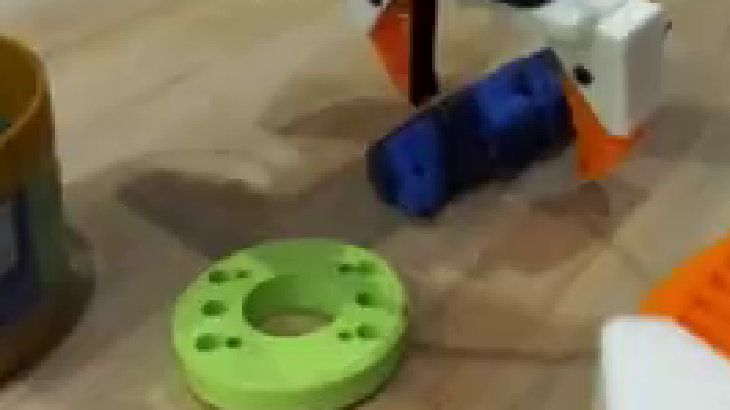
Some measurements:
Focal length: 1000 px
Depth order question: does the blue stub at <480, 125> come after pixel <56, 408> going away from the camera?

yes

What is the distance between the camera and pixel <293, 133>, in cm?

54.2cm

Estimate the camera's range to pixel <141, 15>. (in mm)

665mm

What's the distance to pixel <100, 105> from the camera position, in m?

0.571m

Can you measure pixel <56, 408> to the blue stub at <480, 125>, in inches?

8.5in

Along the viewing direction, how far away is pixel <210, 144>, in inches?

21.1in

